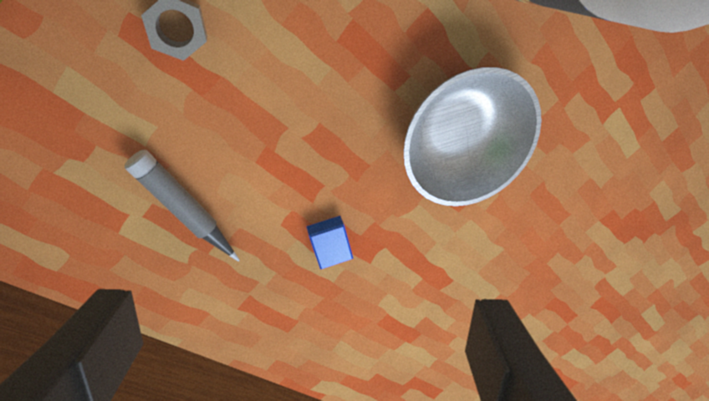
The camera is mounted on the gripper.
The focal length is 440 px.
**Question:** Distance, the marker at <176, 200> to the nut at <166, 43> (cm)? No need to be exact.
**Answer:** 9

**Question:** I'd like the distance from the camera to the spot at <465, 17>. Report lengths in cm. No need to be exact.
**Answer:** 25

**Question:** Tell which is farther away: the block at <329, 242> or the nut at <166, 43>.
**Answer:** block

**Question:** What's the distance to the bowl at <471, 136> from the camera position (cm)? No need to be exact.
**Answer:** 29

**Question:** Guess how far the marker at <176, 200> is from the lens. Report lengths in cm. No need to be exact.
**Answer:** 25

